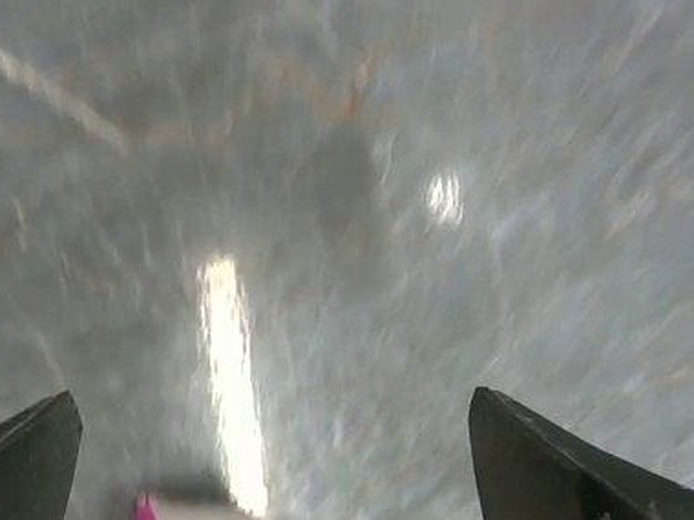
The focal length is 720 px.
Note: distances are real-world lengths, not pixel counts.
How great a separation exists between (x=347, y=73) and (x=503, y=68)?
68mm

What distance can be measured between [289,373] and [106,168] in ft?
0.314

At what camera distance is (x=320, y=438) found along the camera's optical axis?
10.50 inches

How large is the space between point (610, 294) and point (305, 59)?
0.172 m

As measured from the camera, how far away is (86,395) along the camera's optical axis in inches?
8.94

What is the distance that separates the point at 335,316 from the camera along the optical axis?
0.873ft

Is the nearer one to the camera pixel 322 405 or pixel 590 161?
pixel 322 405

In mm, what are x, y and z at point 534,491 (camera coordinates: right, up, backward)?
(29, -36, -111)

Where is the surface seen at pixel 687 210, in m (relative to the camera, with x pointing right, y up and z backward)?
(0.155, 0.022, -0.344)

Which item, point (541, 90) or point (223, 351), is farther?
point (541, 90)

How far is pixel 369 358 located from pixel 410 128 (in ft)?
0.287

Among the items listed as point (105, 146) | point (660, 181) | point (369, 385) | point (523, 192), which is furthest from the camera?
point (660, 181)

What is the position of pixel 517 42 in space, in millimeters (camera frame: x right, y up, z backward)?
(66, 85, -295)

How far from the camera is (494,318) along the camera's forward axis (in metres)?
0.299

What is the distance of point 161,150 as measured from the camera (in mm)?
234

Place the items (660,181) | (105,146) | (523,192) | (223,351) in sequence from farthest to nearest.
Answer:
(660,181), (523,192), (223,351), (105,146)

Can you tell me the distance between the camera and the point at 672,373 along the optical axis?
1.142 ft

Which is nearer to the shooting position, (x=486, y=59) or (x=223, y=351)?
(x=223, y=351)

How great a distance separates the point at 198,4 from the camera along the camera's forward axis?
0.237 metres

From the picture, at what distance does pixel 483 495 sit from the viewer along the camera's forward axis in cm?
13.9

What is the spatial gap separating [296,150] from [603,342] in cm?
16.7

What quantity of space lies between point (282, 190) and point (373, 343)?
0.224 ft

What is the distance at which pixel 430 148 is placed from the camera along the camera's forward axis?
0.280 m
